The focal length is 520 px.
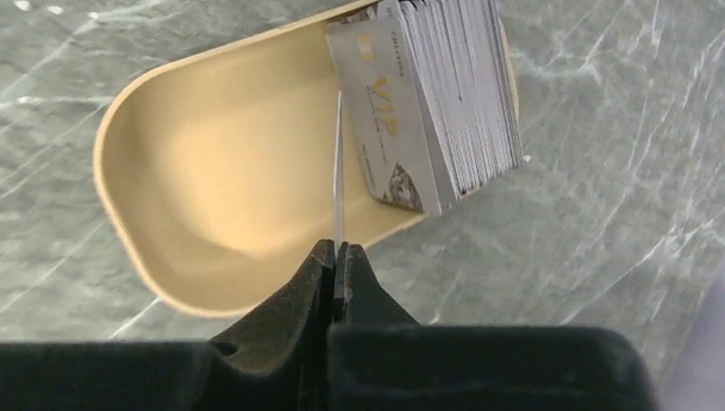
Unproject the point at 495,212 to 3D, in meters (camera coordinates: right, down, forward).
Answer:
(0.083, 0.004, 0.325)

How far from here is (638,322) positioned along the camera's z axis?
424mm

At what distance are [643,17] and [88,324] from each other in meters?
0.386

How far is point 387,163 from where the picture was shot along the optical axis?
0.245 metres

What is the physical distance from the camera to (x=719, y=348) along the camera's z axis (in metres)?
0.488

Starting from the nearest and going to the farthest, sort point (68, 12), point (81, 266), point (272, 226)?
1. point (68, 12)
2. point (81, 266)
3. point (272, 226)

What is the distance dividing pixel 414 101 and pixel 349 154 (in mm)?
59

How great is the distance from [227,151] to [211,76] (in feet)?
0.111

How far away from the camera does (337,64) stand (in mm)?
243

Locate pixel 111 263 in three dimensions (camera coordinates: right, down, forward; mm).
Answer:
(-109, 25, 223)

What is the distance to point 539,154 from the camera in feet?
1.093

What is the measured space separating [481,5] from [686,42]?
0.257m

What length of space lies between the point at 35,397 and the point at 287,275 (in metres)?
0.214

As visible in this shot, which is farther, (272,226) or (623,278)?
(623,278)

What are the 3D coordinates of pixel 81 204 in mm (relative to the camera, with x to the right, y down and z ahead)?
(-117, -1, 214)

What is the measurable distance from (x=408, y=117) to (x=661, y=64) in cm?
25.9

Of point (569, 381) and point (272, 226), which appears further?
point (272, 226)

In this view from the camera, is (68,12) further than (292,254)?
No

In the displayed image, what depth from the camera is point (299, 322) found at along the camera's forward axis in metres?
0.088

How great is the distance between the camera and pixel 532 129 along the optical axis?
326 millimetres

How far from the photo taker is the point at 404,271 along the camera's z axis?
30.0cm

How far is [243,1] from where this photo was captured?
22.8cm

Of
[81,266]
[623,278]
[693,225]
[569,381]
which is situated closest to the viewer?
[569,381]
